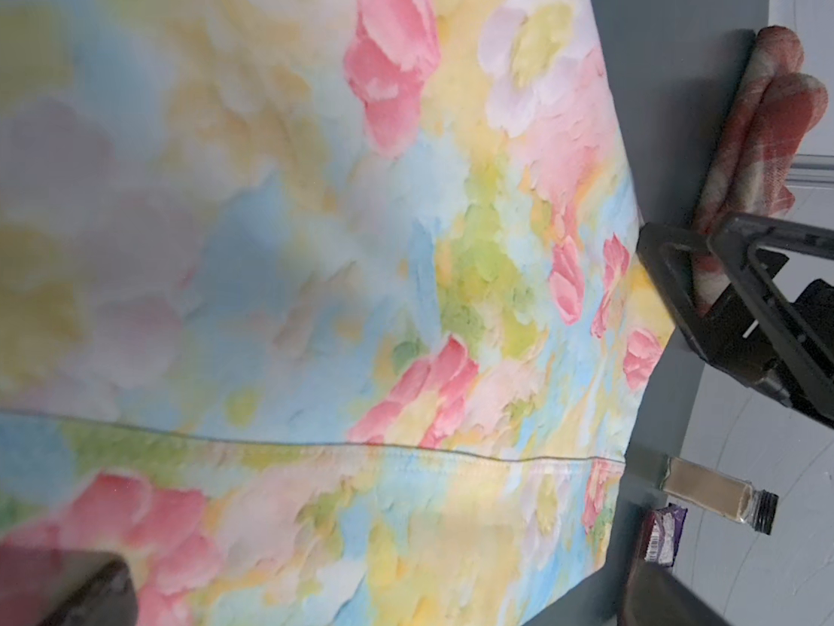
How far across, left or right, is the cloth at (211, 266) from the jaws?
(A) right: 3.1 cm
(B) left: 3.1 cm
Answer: B
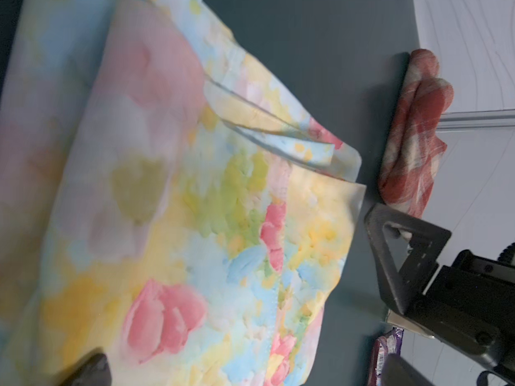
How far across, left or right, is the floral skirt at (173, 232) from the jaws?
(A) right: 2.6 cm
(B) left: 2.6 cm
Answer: B
